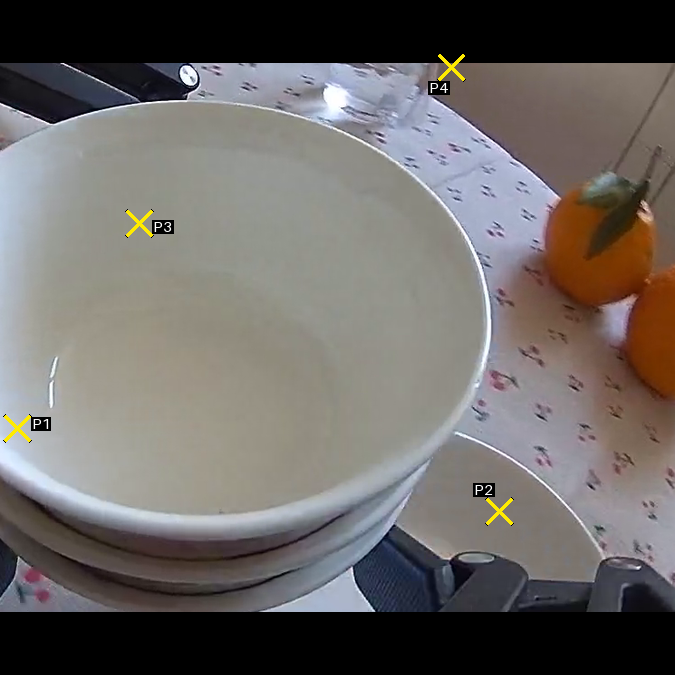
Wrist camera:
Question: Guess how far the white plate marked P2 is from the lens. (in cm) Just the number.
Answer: 26.0

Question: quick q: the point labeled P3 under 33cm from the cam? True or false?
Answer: True.

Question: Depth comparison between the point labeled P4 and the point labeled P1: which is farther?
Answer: point labeled P4

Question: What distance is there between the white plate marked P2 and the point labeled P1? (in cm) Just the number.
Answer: 19.8

